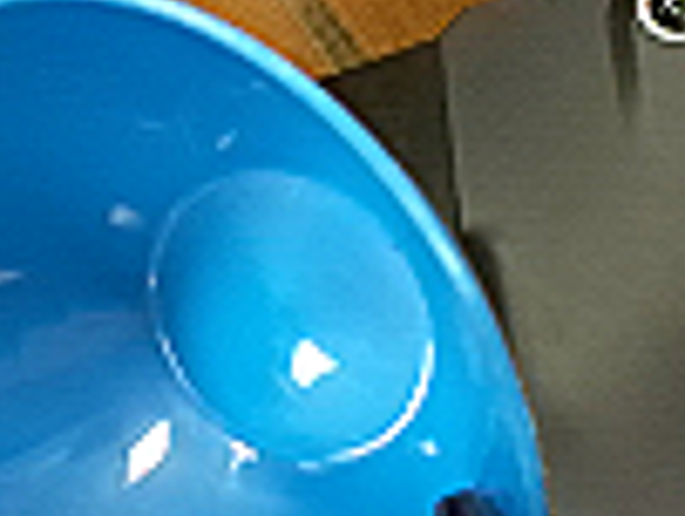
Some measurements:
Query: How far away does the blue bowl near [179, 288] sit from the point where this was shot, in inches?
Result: 7.2 inches.
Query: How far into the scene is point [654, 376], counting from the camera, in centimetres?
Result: 37.5 centimetres.
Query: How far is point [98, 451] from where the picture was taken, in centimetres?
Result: 18.0 centimetres.
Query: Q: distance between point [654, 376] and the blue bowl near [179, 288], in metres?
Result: 0.318 metres.
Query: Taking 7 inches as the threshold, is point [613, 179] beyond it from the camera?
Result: Yes.
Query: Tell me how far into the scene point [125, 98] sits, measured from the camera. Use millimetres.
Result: 143 millimetres.
